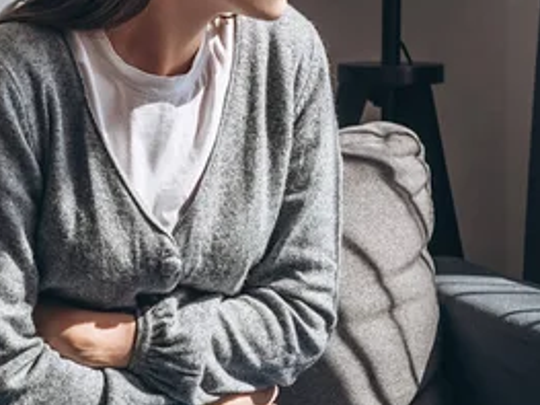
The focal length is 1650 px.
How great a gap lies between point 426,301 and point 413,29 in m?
0.87

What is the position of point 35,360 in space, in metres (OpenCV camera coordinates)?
(-0.22, 0.15, 1.54)

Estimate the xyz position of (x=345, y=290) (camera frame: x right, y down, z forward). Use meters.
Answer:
(0.09, 0.11, 2.01)

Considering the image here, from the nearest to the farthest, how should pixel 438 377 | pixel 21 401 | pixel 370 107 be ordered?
1. pixel 21 401
2. pixel 438 377
3. pixel 370 107

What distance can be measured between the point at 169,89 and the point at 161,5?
84 mm

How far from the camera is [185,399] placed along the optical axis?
5.30 ft

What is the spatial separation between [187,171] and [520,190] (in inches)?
49.4

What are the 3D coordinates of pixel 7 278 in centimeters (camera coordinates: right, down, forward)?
(-24, 7, 153)

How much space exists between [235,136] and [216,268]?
5.4 inches

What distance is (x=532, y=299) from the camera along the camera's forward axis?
2.07m

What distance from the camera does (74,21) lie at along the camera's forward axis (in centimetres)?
161

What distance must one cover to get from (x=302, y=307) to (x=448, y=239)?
2.52ft

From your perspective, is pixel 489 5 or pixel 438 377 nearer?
pixel 438 377

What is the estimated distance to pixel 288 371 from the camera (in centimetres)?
171

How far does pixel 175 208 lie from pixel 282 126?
157 millimetres

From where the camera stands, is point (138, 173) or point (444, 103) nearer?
point (138, 173)

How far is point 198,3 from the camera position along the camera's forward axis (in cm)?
163

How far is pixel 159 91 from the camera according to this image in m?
1.64

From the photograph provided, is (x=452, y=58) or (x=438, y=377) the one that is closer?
(x=438, y=377)

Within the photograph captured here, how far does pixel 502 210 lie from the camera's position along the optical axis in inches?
112

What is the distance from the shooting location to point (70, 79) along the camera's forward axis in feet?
5.23

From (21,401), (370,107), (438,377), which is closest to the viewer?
(21,401)

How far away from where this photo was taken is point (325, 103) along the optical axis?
1769 mm
